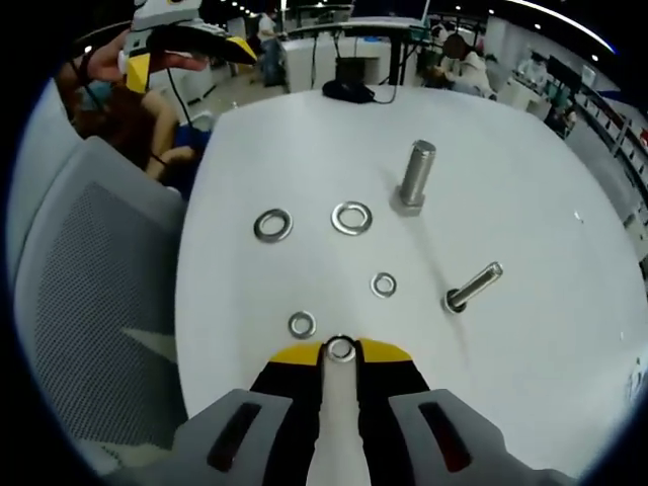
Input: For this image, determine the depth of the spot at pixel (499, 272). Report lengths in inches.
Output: 3.5
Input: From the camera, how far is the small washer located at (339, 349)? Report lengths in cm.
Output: 12.9
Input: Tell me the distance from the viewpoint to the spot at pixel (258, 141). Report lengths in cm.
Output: 27.3
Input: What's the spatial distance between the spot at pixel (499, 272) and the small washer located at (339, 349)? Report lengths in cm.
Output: 10.8
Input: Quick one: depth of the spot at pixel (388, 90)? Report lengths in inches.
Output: 14.9
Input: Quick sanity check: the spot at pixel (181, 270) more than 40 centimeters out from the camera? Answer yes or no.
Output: no
